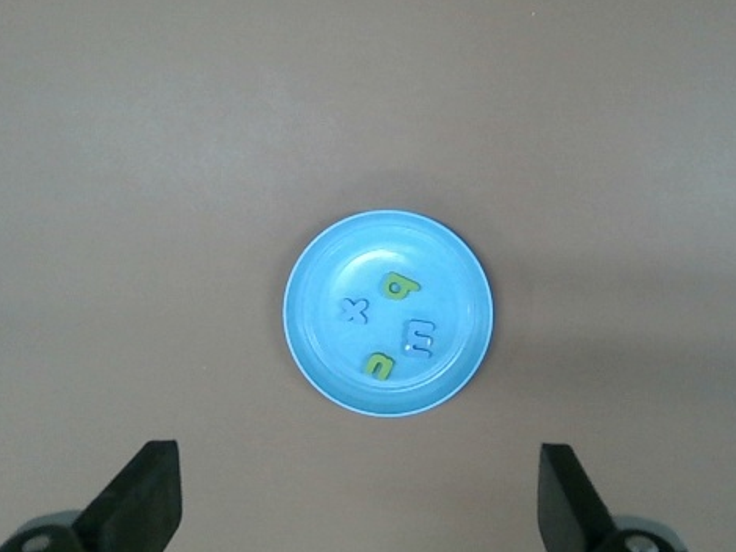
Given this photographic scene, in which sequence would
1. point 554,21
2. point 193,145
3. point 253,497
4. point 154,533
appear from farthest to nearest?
point 253,497 > point 193,145 > point 554,21 > point 154,533

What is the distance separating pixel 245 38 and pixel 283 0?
5.1 centimetres

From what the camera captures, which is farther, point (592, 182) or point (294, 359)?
point (294, 359)

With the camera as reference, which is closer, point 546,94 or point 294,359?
point 546,94

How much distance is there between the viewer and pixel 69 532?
115mm

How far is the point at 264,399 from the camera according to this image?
2.057ft

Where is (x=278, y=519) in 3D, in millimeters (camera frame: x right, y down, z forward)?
(-92, 251, 642)

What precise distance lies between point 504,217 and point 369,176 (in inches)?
5.42

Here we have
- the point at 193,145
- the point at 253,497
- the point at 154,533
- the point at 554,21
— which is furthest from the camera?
the point at 253,497

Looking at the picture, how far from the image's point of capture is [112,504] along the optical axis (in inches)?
4.86

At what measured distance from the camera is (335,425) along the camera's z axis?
625 mm

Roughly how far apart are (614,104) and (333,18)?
0.283 m

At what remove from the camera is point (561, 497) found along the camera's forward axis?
12.7 centimetres

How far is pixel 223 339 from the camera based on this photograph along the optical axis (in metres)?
0.623

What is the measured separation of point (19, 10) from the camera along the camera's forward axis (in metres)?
0.598

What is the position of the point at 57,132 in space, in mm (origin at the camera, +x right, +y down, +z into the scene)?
(-308, -143, 610)

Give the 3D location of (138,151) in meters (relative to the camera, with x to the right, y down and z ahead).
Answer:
(-0.226, -0.124, 0.606)

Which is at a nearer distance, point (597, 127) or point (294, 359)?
point (597, 127)

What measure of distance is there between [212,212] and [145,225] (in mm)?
70

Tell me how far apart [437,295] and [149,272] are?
288mm

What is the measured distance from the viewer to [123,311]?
24.70 inches

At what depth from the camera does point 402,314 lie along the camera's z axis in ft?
1.966

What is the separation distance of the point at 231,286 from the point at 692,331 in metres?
0.459
